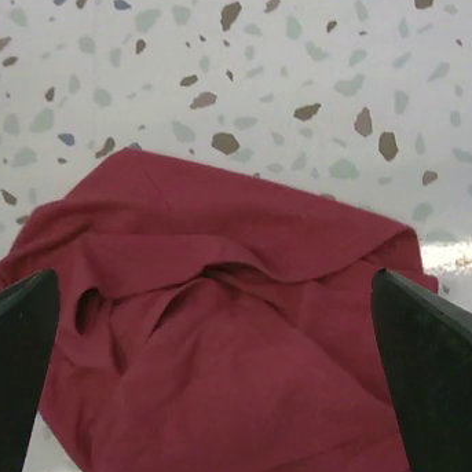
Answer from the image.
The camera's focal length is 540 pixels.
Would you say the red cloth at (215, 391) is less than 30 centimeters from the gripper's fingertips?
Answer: Yes
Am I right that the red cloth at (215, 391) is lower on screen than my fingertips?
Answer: Yes
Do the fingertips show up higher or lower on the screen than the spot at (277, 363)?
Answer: Higher
